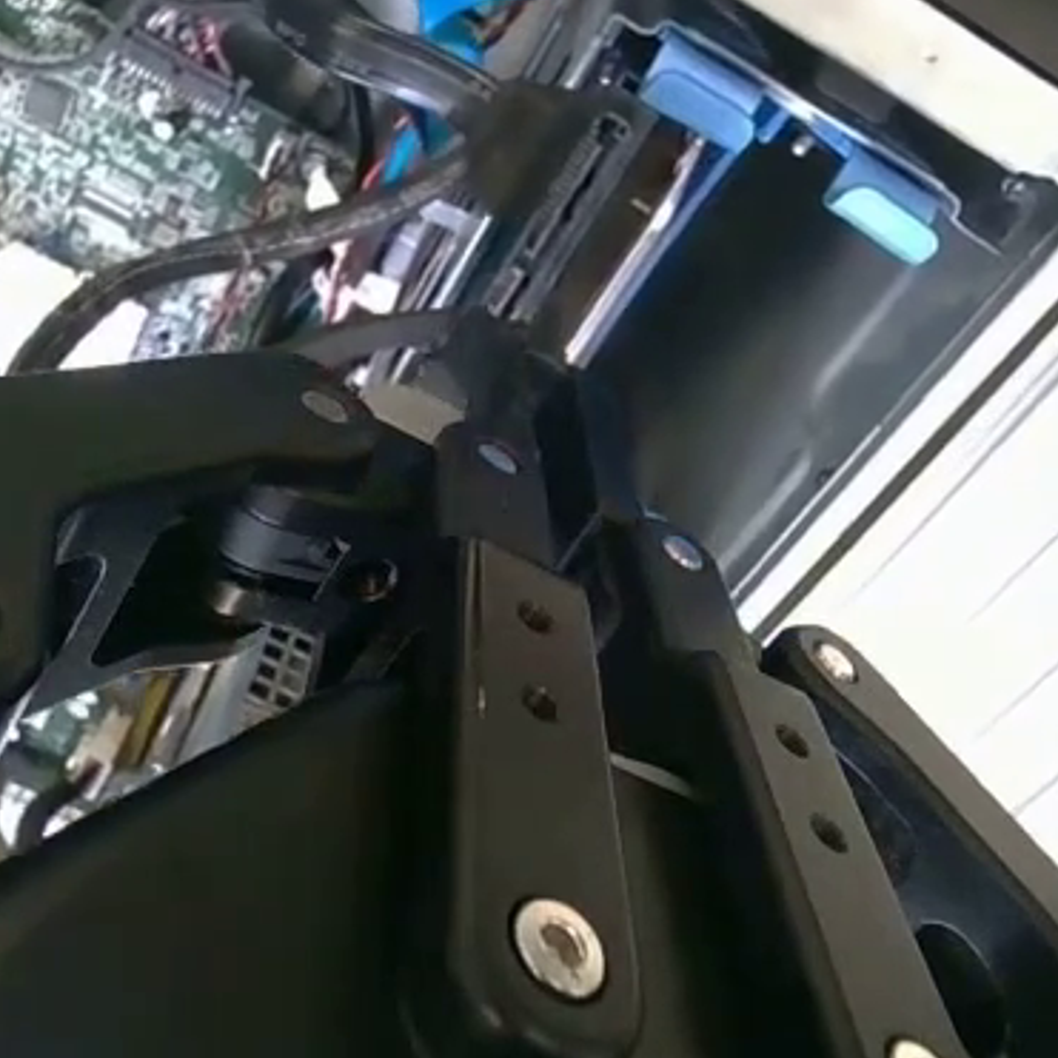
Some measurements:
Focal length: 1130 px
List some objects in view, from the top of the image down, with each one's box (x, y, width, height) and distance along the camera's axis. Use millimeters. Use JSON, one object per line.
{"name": "blue plastic latch", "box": [639, 31, 125, 120], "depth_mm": 152}
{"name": "black cable", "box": [345, 83, 34, 111], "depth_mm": 282}
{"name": "blue plastic latch", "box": [824, 151, 120, 114], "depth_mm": 156}
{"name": "black cable", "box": [242, 251, 89, 100], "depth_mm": 283}

